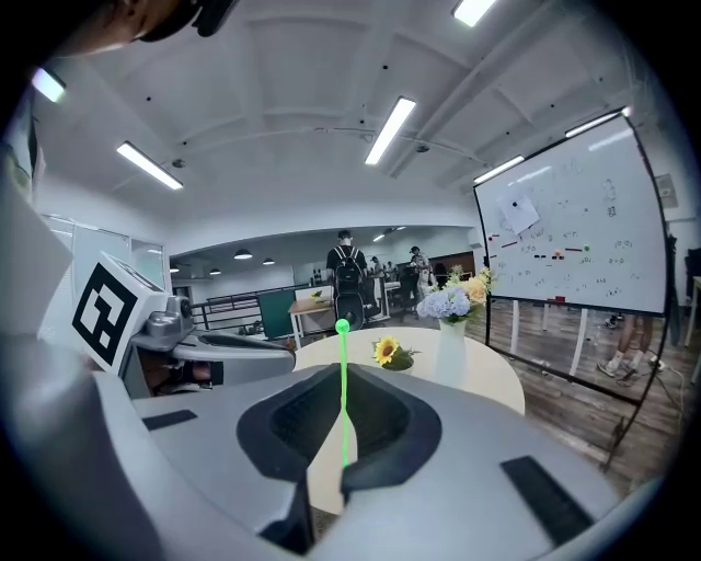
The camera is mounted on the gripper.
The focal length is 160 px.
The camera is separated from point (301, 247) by 444.4cm.
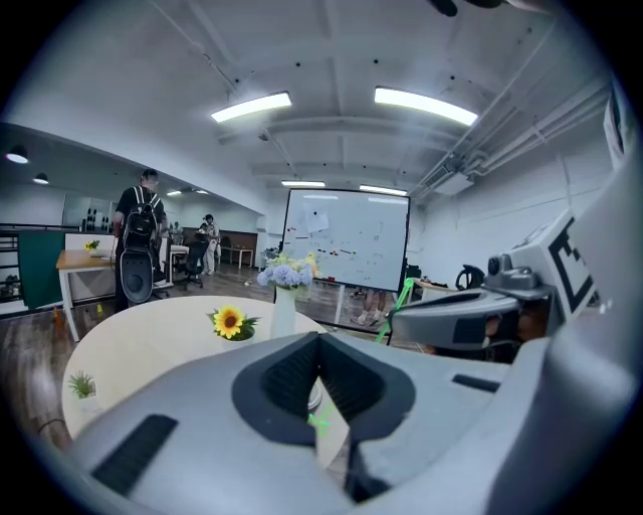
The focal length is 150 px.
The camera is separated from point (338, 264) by 138.3cm.
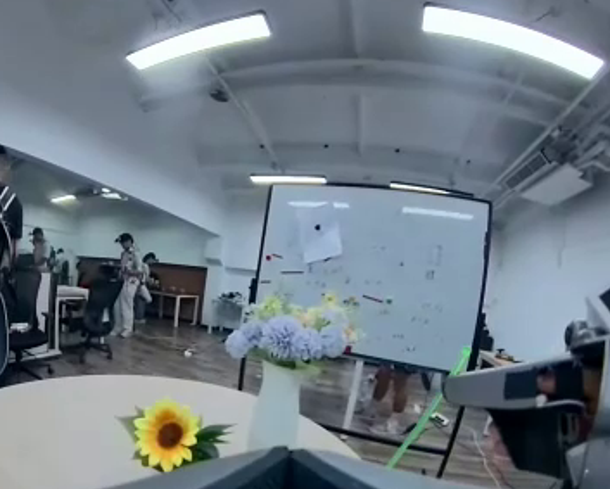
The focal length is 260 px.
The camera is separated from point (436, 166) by 393.5cm.
